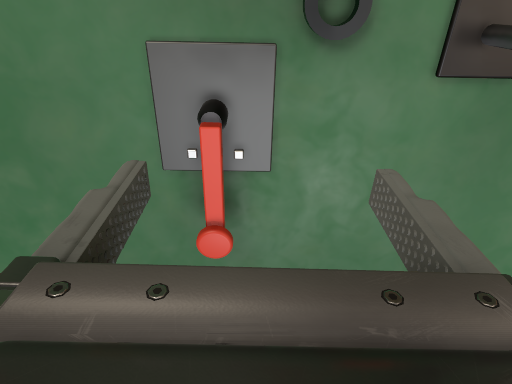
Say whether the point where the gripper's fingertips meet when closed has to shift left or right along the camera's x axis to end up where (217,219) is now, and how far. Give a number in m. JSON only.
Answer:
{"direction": "left", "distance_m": 0.040}

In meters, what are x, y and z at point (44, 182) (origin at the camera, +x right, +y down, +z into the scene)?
(-0.220, -0.010, 0.341)

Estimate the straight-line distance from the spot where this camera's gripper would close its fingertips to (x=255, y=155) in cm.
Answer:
16.3

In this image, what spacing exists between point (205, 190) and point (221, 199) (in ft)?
0.056

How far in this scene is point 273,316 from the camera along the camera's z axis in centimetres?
6.5

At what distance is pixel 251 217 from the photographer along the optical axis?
14.39 inches

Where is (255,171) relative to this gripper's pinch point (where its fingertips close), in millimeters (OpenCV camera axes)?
(-3, -16, 169)

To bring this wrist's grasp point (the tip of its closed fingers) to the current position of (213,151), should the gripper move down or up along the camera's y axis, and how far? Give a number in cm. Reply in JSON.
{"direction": "up", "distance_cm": 3.0}

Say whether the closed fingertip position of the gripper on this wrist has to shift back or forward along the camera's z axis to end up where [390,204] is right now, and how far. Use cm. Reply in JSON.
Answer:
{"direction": "back", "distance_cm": 2.1}

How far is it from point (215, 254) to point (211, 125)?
127 mm

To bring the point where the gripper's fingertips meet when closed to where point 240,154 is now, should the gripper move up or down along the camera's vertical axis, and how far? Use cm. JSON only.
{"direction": "up", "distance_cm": 3.1}

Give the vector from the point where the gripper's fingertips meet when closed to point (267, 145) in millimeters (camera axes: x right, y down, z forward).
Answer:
(8, -40, 154)

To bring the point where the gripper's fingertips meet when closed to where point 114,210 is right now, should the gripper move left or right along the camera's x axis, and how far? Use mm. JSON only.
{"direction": "left", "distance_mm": 55}

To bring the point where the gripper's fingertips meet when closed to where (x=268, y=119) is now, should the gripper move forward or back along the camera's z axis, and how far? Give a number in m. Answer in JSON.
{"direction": "forward", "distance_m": 0.142}

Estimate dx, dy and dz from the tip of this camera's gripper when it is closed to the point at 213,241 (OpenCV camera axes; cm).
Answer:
(-4.3, 5.2, 15.0)

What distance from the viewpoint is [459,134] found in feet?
1.045

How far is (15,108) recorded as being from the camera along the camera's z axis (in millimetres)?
302

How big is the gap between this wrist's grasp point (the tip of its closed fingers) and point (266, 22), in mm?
170

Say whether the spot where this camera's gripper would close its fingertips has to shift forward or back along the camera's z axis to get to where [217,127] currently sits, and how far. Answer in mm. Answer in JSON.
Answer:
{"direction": "forward", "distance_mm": 106}

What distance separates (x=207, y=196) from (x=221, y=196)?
1.3 centimetres
